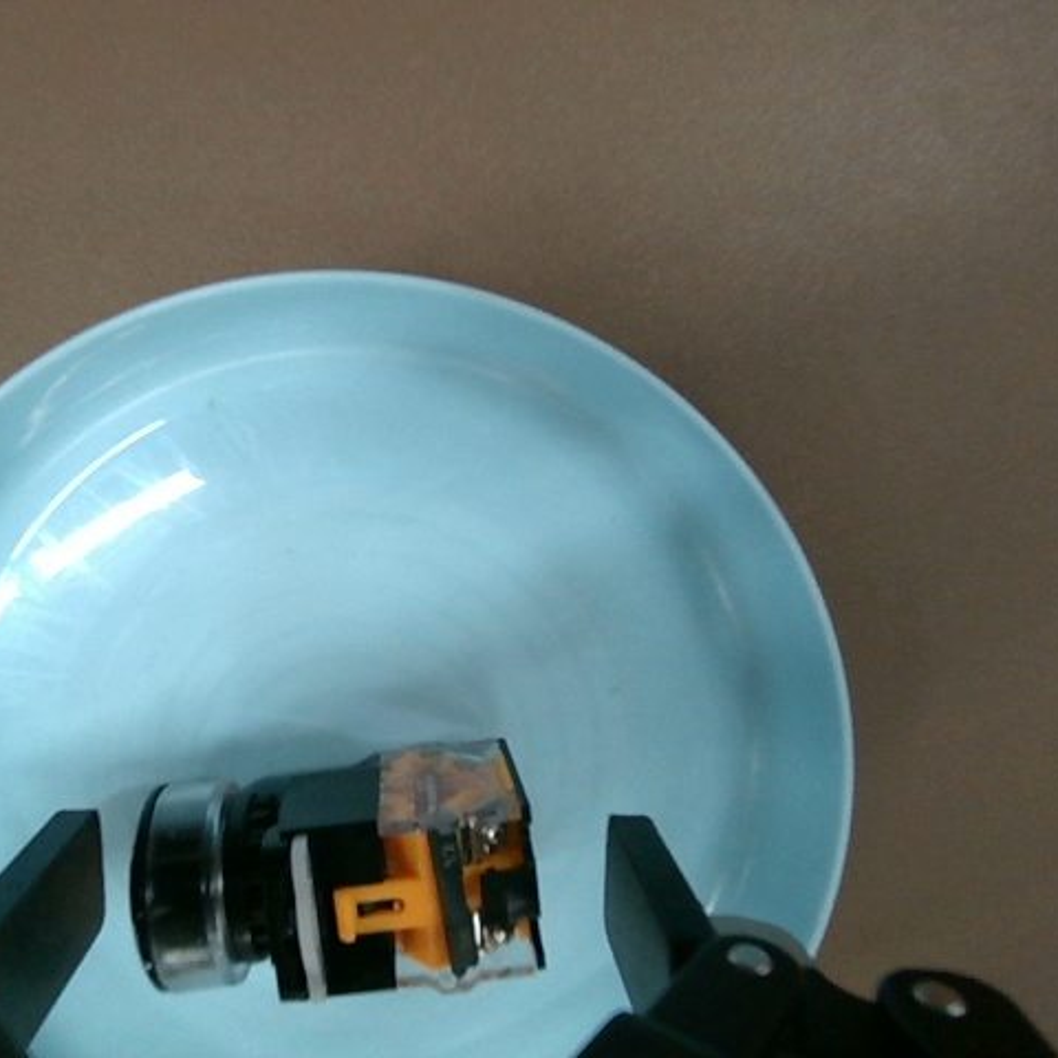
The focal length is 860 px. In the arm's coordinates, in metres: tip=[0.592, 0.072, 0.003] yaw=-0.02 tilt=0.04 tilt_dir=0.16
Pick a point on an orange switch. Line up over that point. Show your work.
Orange switch: pixel (358, 882)
Going straight down, the gripper lands at: (354, 861)
Error right in the picture ≈ 0.002 m
Error up in the picture ≈ 0.009 m (measured parallel to the ground, though from here the point appears below the landing spot)
Picture right, in the arm's axes = (cos(yaw), sin(yaw)) = (cos(-0.02), sin(-0.02)) = (1.000, -0.020)
Picture up, in the arm's axes = (-sin(yaw), cos(yaw)) = (0.020, 1.000)
Move = error right · picture right + error up · picture up = 0.002 · (1.000, -0.020) + 0.009 · (0.020, 1.000) = (0.002, 0.009) m
New position = tip + move = (0.592, 0.072) + (0.002, 0.009) = (0.594, 0.081) m
Distance to move = √(0.002² + 0.009²) = 0.009 m
Lined up to begin with (within 0.02 m)? 0.009 < 0.02, so yes
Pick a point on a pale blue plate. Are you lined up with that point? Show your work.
Pale blue plate: pixel (358, 486)
Going straight down, the gripper lands at: (354, 861)
Error right in the picture ≈ 0.003 m
Error up in the picture ≈ 0.072 m
Picture right, in the arm's axes = (cos(yaw), sin(yaw)) = (cos(-0.02), sin(-0.02)) = (1.000, -0.020)
Picture up, in the arm's axes = (-sin(yaw), cos(yaw)) = (0.020, 1.000)
Move = error right · picture right + error up · picture up = 0.003 · (1.000, -0.020) + 0.072 · (0.020, 1.000) = (0.004, 0.072) m
New position = tip + move = (0.592, 0.072) + (0.004, 0.072) = (0.596, 0.144) m
Distance to move = √(0.004² + 0.072²) = 0.072 m
Lined up (within 0.02 m)? 0.072 ≥ 0.02, so no
